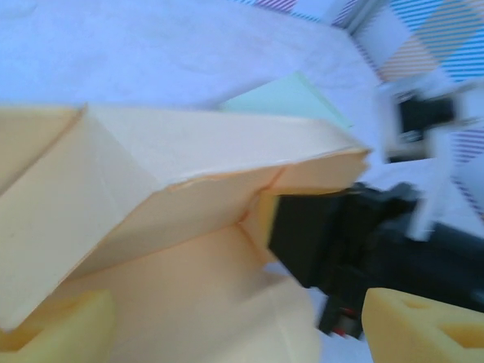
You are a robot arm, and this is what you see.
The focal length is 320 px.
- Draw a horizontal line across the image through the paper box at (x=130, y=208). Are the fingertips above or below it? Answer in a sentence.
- The fingertips appear below the paper box at (x=130, y=208) in the image.
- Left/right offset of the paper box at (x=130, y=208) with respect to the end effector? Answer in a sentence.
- To be in line with the paper box at (x=130, y=208), the fingertips should slide 2.6 cm to the left.
